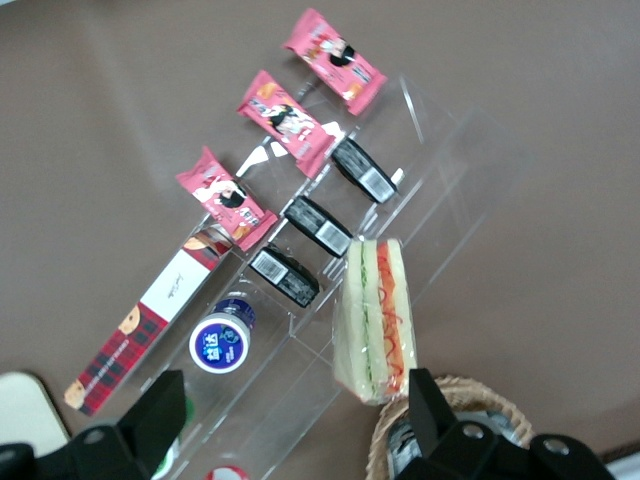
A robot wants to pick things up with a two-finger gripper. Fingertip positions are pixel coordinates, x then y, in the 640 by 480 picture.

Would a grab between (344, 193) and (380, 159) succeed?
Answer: Yes

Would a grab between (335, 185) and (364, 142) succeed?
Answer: Yes

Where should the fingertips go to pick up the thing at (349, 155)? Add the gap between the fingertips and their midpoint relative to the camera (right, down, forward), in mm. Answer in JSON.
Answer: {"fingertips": [[342, 191], [377, 156]], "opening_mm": 51, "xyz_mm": [37, -70, 405]}

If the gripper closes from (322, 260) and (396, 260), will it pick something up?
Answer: No

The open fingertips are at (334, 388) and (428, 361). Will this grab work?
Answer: Yes

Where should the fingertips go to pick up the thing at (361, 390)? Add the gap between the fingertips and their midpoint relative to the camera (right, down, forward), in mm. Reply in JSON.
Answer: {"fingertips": [[320, 358], [421, 372]], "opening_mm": 83, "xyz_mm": [38, 101, 310]}

